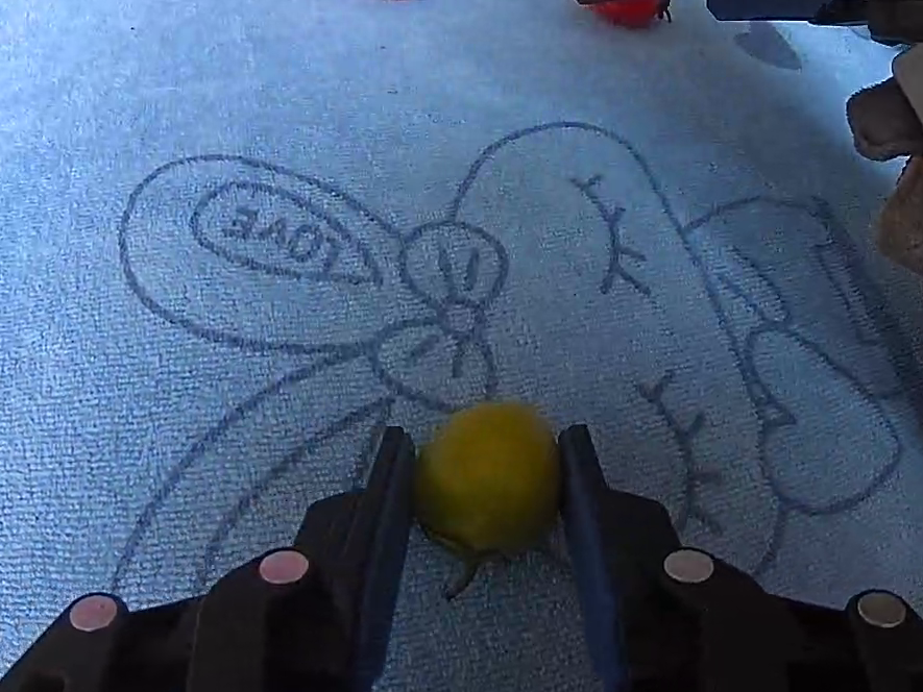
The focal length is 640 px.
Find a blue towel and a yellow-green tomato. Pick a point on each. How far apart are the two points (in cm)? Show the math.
Blue towel: at (75, 220), depth ≈ 15.0 cm
Yellow-green tomato: at (486, 489), depth ≈ 10.5 cm
Difference in the image plane ≈ 12.4 cm
Depth difference = 15.0 - 10.5 = 4.5 cm
Total distance = √(difference in the image plane² + depth difference²) = √(12.4² + 4.5²) = 13.2 cm
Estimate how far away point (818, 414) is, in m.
0.146
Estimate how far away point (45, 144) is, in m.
0.163
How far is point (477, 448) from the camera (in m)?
0.109
